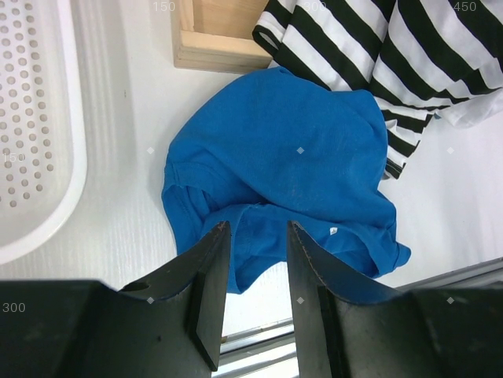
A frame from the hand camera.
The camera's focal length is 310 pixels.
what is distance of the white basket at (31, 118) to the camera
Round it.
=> 0.29 meters.
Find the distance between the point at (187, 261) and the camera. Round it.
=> 0.09 meters.
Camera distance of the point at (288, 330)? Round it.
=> 0.38 meters.
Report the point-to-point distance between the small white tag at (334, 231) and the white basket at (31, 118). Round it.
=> 0.34 meters.
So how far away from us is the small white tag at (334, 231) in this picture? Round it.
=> 0.37 meters.
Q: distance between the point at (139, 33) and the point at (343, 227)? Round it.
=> 0.31 meters.
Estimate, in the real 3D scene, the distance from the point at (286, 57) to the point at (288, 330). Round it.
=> 0.32 meters.
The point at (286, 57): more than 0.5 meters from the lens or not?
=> No.
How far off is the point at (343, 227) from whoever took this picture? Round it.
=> 0.35 meters.
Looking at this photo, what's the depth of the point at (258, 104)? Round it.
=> 0.33 meters.
